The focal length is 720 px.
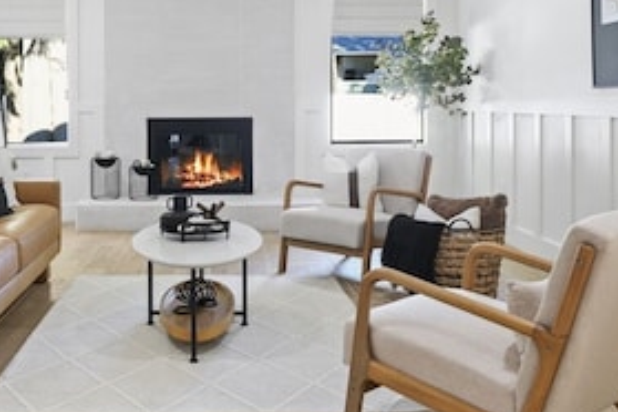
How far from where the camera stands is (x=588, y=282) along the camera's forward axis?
6.89 feet

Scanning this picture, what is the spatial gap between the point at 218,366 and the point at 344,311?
1074 mm

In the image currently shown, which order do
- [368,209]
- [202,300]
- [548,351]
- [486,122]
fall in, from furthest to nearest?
[486,122]
[368,209]
[202,300]
[548,351]

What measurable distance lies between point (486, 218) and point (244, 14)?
138 inches

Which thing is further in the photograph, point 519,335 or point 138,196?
point 138,196

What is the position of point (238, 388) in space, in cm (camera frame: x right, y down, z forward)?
(-30, 74, 304)

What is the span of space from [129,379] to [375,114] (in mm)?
4651

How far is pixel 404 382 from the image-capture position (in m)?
2.47

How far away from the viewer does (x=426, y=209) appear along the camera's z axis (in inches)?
181

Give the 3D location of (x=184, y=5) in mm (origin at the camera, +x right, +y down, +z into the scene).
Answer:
(-1192, -1928, 6658)

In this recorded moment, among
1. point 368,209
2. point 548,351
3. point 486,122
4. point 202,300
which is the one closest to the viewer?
point 548,351

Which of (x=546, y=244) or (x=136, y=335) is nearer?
(x=136, y=335)

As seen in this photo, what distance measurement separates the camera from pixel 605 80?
178 inches

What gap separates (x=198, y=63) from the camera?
678cm

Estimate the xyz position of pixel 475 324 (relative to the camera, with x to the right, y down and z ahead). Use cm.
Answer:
(54, 39, 262)

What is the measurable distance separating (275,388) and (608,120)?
267 centimetres

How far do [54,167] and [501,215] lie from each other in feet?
14.3

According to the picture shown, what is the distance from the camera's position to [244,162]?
6.98 meters

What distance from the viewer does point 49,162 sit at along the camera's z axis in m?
6.75

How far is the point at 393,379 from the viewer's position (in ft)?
8.17

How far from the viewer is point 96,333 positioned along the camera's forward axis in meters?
3.60

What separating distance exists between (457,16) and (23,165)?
4.44 metres

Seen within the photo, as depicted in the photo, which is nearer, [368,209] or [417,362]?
[417,362]
